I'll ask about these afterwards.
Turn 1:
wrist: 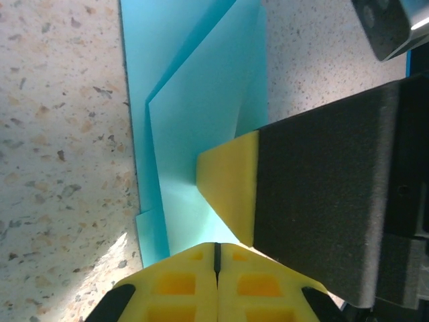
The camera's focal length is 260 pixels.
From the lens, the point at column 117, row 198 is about 10 cm away.
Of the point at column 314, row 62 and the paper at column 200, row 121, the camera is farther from the point at column 314, row 62.
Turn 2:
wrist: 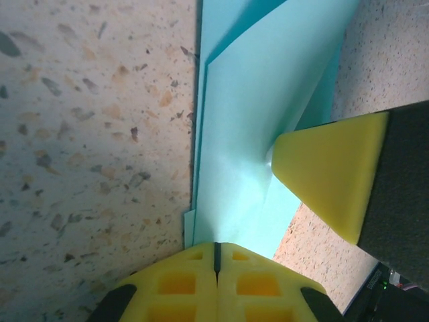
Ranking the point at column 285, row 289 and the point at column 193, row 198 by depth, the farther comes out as the point at column 193, row 198.
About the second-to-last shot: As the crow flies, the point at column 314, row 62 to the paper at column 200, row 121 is 13 cm.
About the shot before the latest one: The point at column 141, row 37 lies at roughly 10 cm from the camera.
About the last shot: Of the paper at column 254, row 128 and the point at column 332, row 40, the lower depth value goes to the paper at column 254, row 128.
